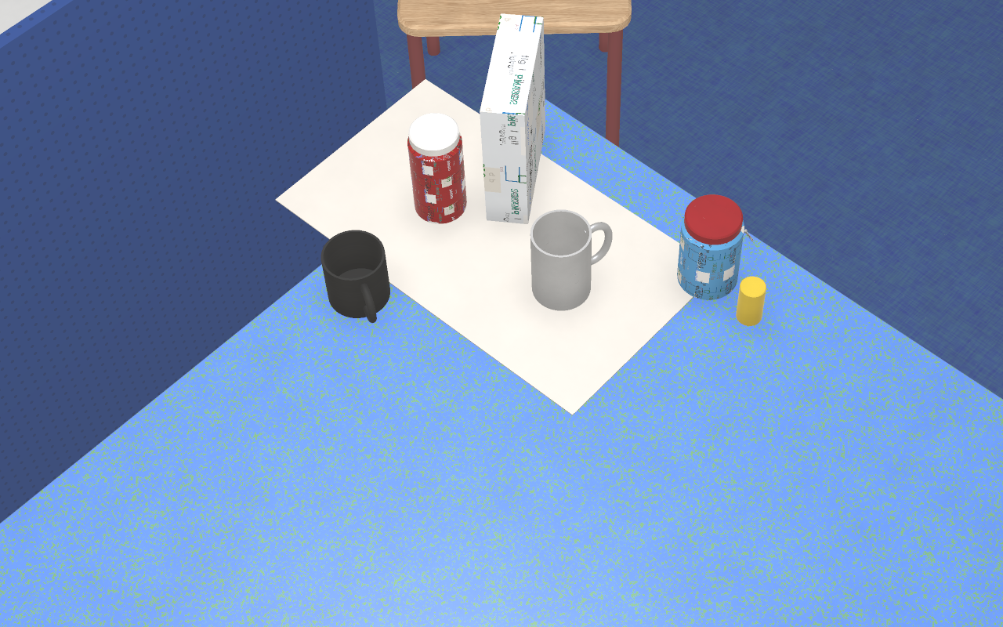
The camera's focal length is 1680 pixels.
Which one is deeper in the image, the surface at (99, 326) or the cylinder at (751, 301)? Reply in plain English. The surface at (99, 326) is further away.
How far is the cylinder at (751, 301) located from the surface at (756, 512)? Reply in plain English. Best guess: 27 centimeters.
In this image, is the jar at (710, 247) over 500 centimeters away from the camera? nope
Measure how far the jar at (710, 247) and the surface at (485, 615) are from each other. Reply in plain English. 53 centimeters
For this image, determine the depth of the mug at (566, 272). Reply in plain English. The camera is 208 centimeters from the mug at (566, 272).
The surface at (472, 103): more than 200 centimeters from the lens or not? yep
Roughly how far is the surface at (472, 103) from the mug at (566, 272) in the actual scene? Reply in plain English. Looks like 162 centimeters.
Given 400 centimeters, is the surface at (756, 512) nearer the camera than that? yep
